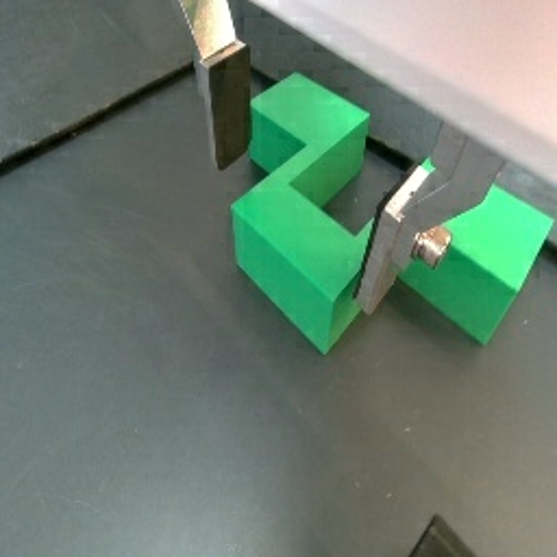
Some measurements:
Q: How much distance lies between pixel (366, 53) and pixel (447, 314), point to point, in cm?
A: Around 12.3 centimeters.
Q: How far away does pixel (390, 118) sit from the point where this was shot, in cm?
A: 22.4 centimeters from the camera.
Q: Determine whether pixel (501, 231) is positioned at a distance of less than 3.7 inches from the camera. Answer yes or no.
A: no
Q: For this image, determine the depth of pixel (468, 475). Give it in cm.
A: Looks like 12.7 centimeters.
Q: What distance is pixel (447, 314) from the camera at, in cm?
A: That's 16.3 centimeters.
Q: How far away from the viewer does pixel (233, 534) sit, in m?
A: Close to 0.118 meters.
